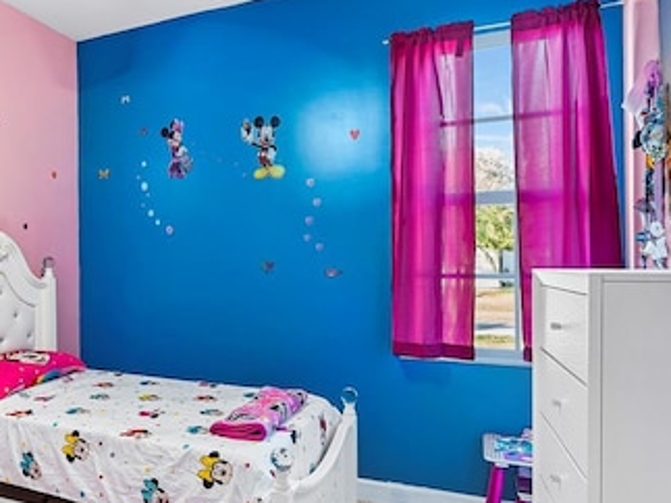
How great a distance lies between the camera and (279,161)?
3.24 metres

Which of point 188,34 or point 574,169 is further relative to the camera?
point 188,34

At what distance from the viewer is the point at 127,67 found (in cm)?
353

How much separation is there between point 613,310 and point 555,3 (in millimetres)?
2206

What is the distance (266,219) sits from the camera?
325 cm

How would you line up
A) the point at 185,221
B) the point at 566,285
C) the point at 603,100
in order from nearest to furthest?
the point at 566,285 < the point at 603,100 < the point at 185,221

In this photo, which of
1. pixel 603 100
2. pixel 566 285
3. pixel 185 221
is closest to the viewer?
pixel 566 285

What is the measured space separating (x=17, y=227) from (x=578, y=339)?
9.65 feet

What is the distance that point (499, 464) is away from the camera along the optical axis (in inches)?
101

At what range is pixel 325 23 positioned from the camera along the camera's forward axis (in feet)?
10.5

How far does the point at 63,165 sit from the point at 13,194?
19.5 inches

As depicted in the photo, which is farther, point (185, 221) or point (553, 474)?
point (185, 221)

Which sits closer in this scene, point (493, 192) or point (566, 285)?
point (566, 285)

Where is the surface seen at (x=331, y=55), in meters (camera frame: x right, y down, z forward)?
(-0.06, -1.04, 3.20)

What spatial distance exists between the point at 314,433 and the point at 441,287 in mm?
1054

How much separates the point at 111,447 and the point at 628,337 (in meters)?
1.62

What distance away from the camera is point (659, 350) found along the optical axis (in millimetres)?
1201

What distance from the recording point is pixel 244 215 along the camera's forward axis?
328 cm

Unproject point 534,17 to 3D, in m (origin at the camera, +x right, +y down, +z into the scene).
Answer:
(0.84, -1.04, 2.90)

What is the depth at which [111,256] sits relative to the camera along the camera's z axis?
3.53 meters

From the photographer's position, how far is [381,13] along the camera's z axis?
3.14 metres

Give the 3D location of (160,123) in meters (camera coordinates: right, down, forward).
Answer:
(-1.09, -0.79, 3.44)

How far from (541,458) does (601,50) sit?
1871 mm
